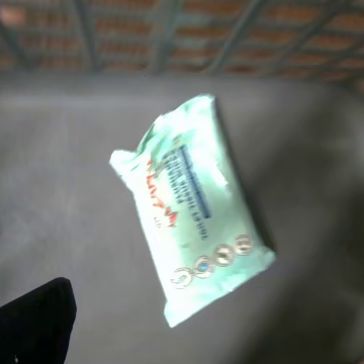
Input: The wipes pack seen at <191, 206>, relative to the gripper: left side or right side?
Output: left
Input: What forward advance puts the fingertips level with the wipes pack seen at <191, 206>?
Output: 121mm.
